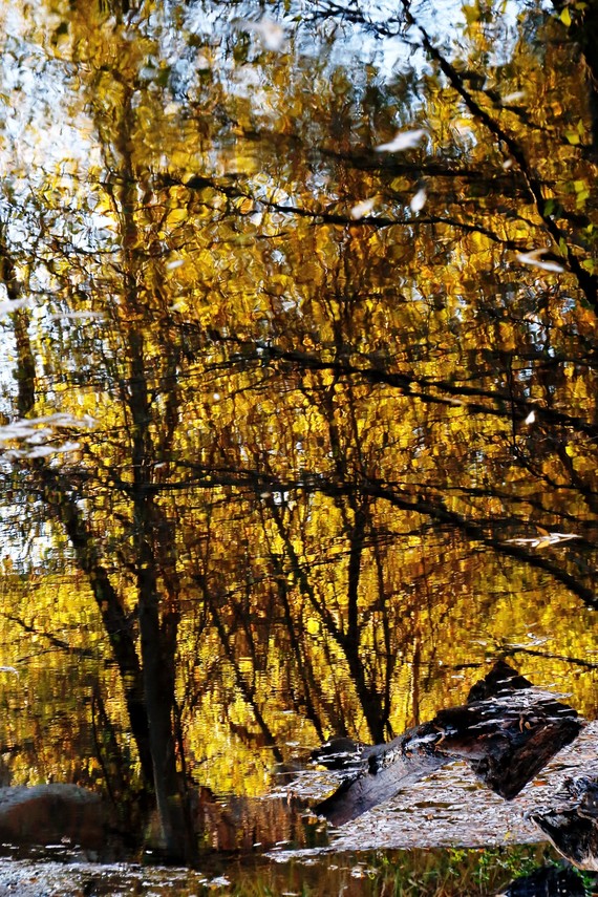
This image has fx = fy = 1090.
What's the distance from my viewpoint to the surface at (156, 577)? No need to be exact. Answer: Roughly 13 ft.
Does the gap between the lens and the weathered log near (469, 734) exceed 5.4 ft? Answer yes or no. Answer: yes
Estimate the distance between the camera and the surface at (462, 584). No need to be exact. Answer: Somewhere near 13 ft.
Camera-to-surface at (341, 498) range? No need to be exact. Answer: I'd say 13 ft.
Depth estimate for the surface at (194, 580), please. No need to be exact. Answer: Estimated at 13 ft.
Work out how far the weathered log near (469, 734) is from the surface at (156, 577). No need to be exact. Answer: roughly 4 ft
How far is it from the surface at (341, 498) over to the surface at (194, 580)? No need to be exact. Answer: Roughly 2 ft in a straight line.
